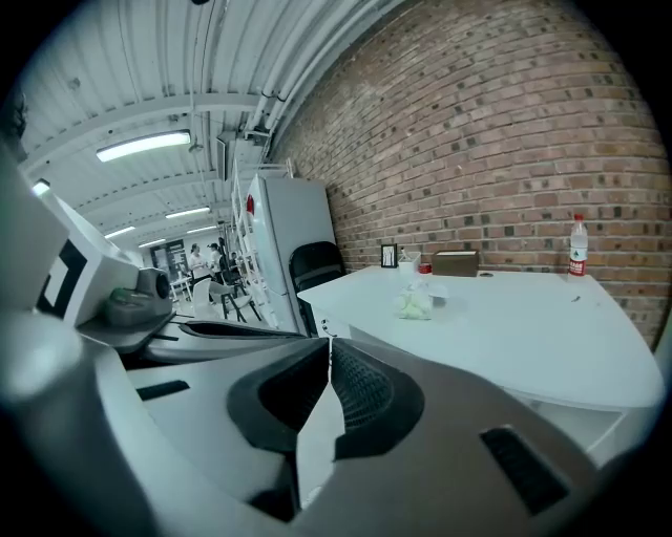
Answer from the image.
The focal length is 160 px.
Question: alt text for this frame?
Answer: Fisheye wrist-camera view of a white table with a few small items on it, set against a brick wall.

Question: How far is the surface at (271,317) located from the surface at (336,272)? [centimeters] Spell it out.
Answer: ninety-five centimetres

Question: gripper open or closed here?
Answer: The fingertips look closed or very nearly closed, meeting at the tips.

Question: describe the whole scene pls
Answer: A fisheye view looks past a gripper toward a white table by a brick wall, with a bottle, a brown box, a small black-framed item and a pale green and white plastic-looking bundle on it. A black chair and a tall pale cabinet or fridge stand beyond the table. On the left the room stretches back under a white ceiling with strip lights, and there are people in the distance.

